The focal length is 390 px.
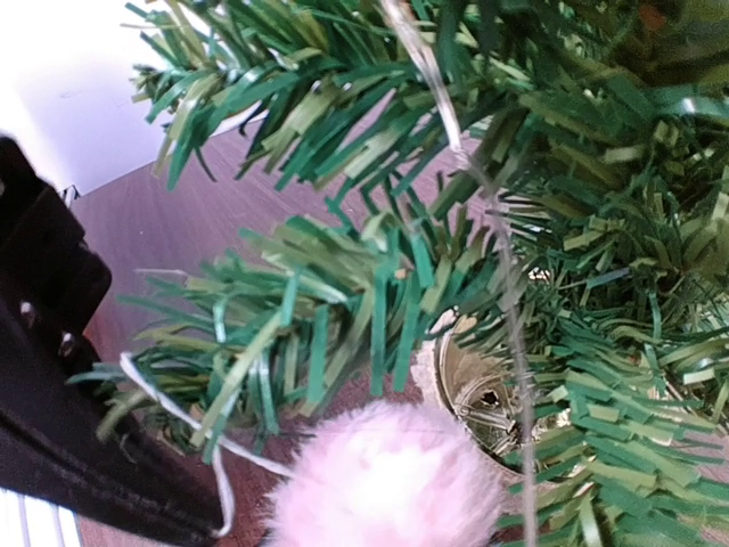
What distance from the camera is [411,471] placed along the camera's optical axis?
0.054m

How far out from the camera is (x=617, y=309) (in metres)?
0.084

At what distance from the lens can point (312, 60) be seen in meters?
0.052

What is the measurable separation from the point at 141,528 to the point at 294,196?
33.8cm

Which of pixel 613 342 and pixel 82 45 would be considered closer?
pixel 613 342

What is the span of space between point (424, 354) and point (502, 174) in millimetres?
95

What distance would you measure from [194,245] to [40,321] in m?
0.259

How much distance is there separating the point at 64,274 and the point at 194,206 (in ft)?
1.005

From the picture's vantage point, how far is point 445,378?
13.7cm

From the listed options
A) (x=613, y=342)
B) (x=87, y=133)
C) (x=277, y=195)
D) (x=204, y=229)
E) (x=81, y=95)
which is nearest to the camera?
(x=613, y=342)

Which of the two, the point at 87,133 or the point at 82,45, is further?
the point at 87,133

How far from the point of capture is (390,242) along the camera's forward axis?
0.198ft

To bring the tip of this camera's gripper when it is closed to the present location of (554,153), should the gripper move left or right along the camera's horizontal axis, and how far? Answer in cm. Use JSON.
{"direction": "right", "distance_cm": 2.9}

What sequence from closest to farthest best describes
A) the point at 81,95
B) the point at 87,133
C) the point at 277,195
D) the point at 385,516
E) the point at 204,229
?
the point at 385,516
the point at 204,229
the point at 277,195
the point at 81,95
the point at 87,133

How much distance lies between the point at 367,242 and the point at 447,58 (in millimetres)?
31

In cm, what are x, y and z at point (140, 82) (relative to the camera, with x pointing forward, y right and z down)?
(5.2, -3.9, -3.2)

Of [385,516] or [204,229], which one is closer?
[385,516]

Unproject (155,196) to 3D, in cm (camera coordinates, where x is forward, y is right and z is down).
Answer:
(40.9, -25.8, -8.9)

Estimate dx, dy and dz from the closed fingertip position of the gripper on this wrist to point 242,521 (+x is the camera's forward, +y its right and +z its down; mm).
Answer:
(60, -63, 66)

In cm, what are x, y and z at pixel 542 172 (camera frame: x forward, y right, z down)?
(6.3, 3.1, -1.7)

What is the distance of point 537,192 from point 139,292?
0.312 metres

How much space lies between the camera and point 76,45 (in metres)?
0.370

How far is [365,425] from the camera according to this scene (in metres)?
0.062

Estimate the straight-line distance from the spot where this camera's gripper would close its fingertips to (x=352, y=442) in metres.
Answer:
0.042

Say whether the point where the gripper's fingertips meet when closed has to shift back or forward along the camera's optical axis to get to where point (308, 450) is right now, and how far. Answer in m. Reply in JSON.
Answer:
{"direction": "back", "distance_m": 0.030}

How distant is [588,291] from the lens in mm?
82

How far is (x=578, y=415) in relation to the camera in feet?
0.184
